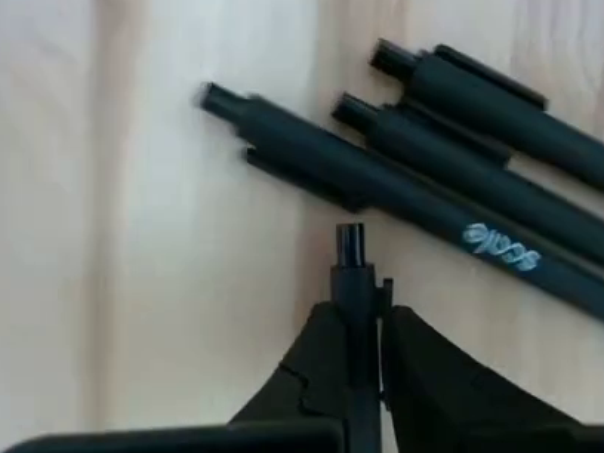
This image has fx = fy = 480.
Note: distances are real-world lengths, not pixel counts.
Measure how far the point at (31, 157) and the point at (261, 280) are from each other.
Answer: Roughly 56 millimeters in a straight line.
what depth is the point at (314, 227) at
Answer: Roughly 110 millimeters.
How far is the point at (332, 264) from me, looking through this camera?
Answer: Somewhere near 111 millimeters.
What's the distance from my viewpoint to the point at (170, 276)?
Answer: Roughly 109 millimeters.
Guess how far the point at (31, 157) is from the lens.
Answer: Maybe 106 millimeters.
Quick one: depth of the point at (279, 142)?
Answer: 104 millimeters from the camera.
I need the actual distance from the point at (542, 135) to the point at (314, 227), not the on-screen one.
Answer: About 55 millimeters, straight-line.
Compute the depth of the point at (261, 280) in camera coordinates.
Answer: I'd say 110 millimeters.
